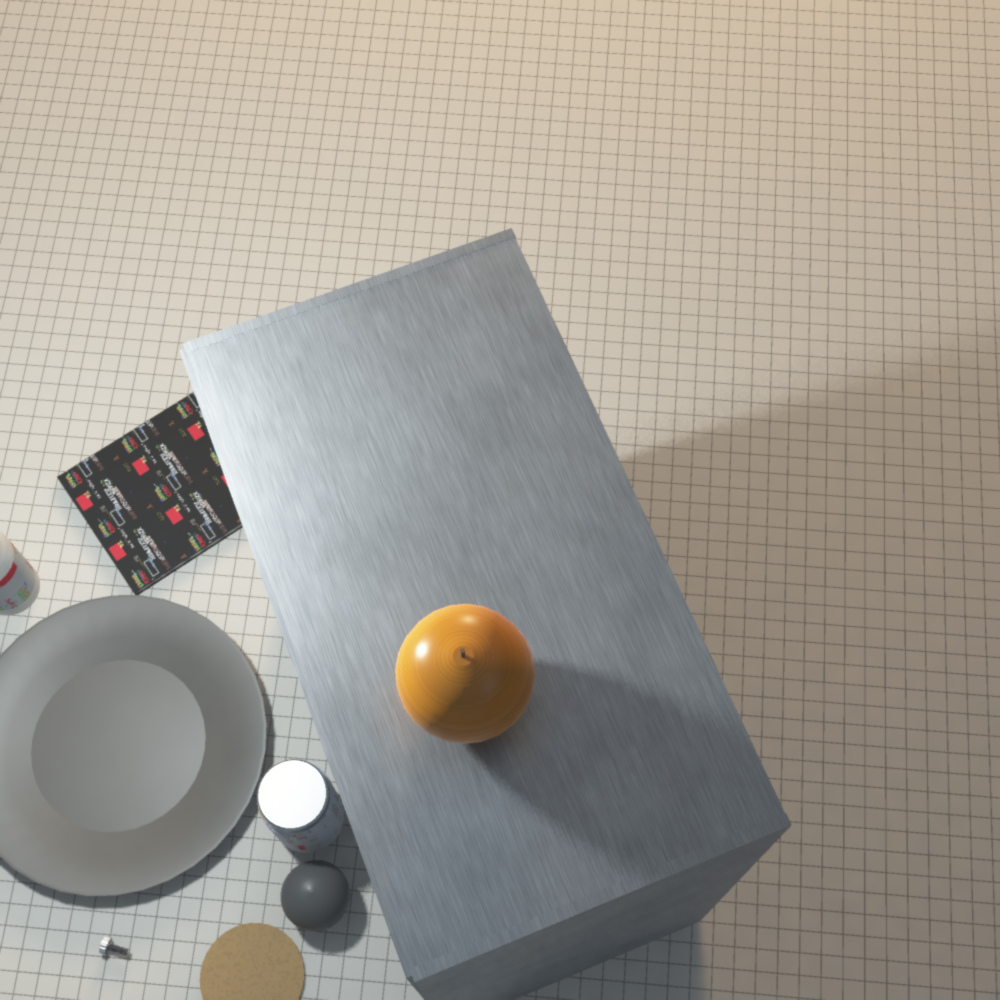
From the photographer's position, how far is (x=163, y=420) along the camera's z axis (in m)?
1.43

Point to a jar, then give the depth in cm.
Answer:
(300, 805), 120.5 cm

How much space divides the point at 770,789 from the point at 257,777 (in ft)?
1.89

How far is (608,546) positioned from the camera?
2.966 feet

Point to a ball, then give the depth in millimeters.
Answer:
(315, 895), 1224 millimeters

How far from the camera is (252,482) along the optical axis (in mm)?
922

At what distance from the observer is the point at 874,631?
1.36m

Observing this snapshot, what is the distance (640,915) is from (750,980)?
311 millimetres

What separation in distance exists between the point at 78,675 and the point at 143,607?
0.08 metres

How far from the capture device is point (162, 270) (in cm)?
150.4

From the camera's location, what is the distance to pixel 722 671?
1346 mm

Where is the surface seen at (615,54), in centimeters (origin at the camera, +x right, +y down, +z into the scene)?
(12.0, -46.5, 159.4)

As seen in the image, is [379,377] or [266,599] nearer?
[379,377]

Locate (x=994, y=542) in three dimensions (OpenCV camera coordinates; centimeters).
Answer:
(44.9, 3.9, 138.8)

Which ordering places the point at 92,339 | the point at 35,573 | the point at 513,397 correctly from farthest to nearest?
1. the point at 92,339
2. the point at 35,573
3. the point at 513,397

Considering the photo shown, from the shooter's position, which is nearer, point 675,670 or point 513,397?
point 675,670

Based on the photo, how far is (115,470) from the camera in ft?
4.64

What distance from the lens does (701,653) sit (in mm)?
879

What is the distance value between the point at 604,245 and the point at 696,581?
0.36 m
